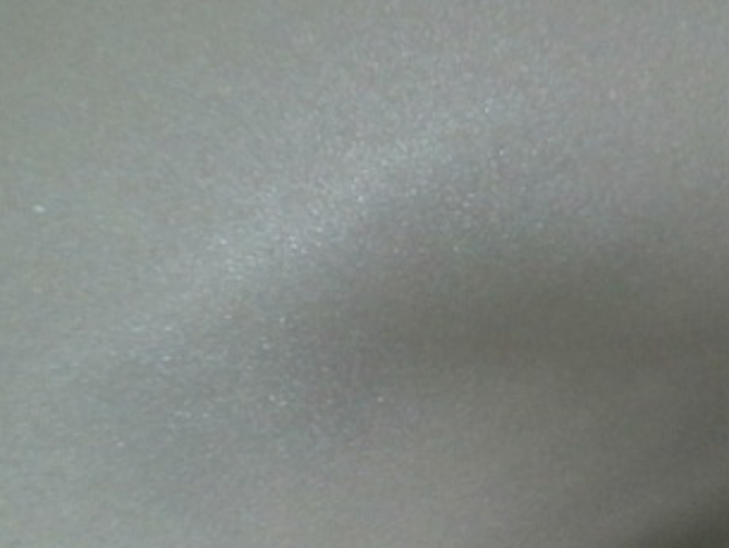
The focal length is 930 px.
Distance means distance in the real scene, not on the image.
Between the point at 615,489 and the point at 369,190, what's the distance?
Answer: 64 millimeters
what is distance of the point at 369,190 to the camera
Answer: 155 millimeters
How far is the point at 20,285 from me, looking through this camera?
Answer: 164 millimeters
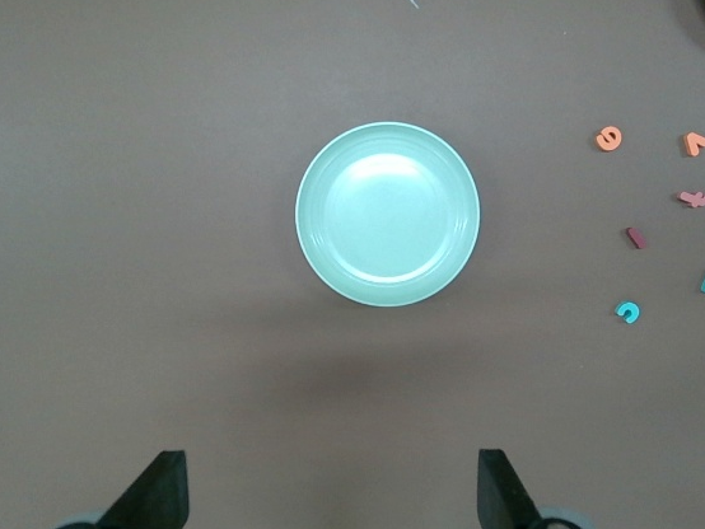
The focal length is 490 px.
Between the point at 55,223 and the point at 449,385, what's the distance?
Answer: 488 millimeters
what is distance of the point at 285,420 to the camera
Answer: 587 millimeters
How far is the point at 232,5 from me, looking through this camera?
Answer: 524 millimeters
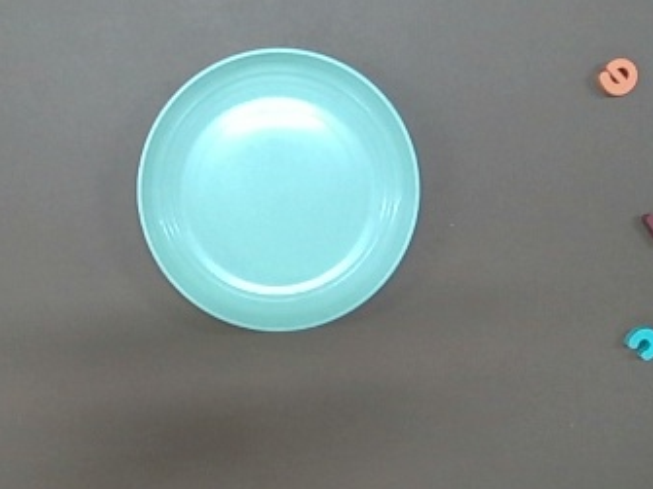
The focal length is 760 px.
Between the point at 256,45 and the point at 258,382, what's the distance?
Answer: 247 millimeters
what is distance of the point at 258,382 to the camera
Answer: 568 millimeters
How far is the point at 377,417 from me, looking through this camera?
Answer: 583 millimeters
